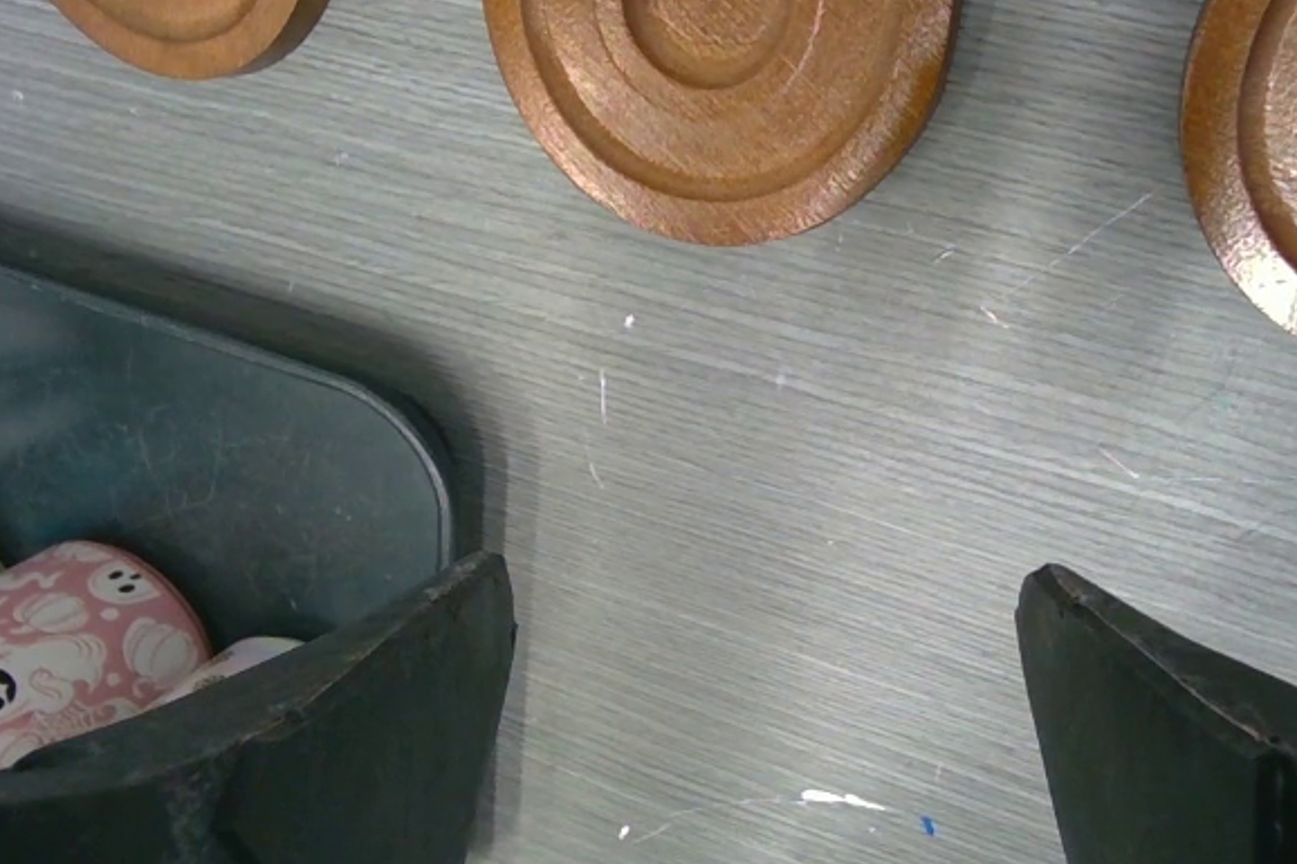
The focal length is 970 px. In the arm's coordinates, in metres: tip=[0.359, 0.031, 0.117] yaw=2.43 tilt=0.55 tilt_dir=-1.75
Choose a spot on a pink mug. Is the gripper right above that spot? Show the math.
Pink mug: at (50, 651)
Spot straight below the gripper: (896, 375)
Gap right in the image ~ -0.275 m
Gap up in the image ~ -0.110 m
Image right, in the arm's axes = (cos(yaw), sin(yaw)) = (cos(2.43), sin(2.43)) = (-0.757, 0.653)
Image up, in the arm's axes = (-sin(yaw), cos(yaw)) = (-0.653, -0.757)
Move = gap right * image right + gap up * image up = -0.275 * (-0.757, 0.653) + (-0.110) * (-0.653, -0.757) = (0.280, -0.096) m
New position = tip + move = (0.359, 0.031) + (0.280, -0.096) = (0.639, -0.065) m
Length of the move = sqrt(0.280**2 + (-0.096)**2) = 0.296 m
Lined up (within 0.02 m)? 0.296 >= 0.02, so no
